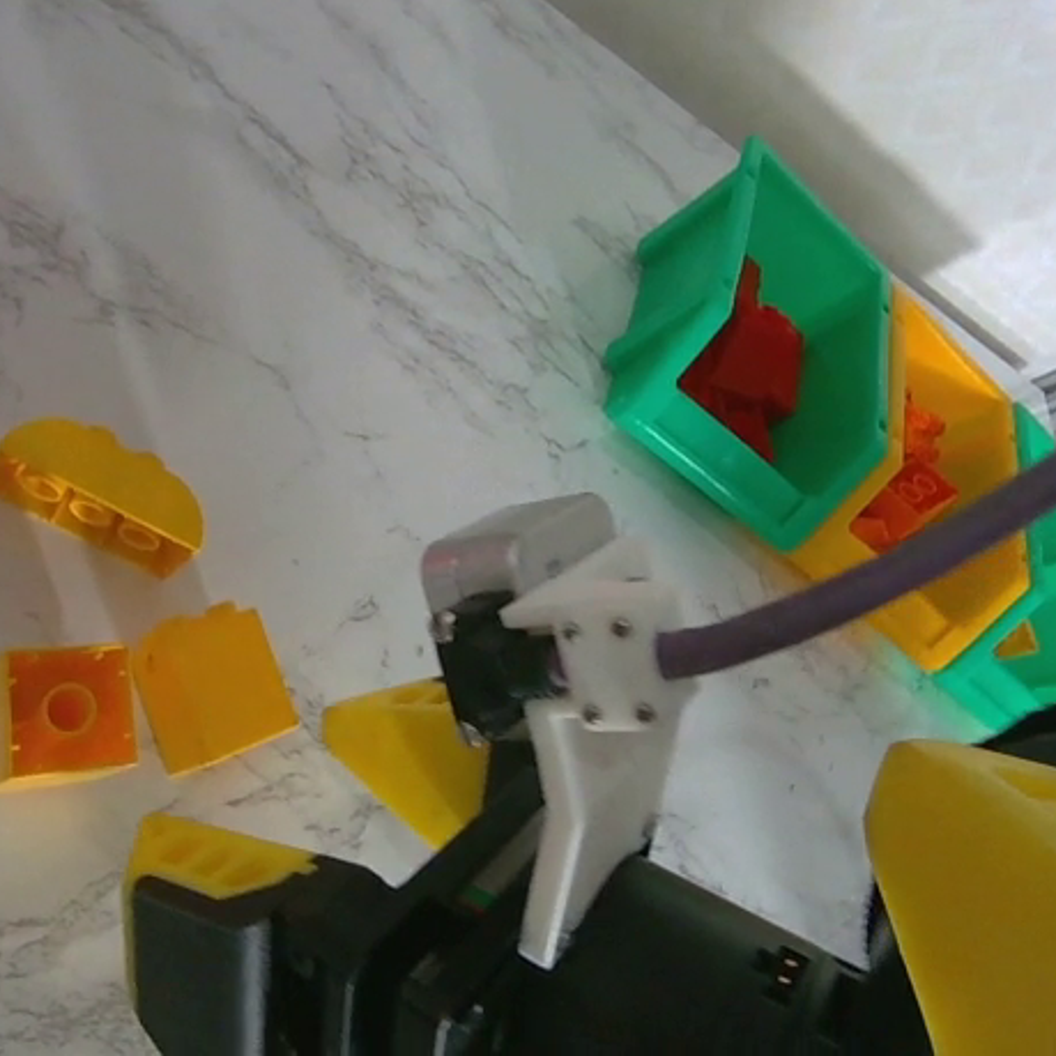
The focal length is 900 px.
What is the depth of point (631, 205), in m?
0.527
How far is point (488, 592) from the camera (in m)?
0.159
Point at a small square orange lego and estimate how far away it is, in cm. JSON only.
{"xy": [54, 705], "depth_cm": 22.5}
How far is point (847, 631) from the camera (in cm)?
49.9
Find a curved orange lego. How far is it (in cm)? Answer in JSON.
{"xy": [65, 470], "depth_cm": 25.5}
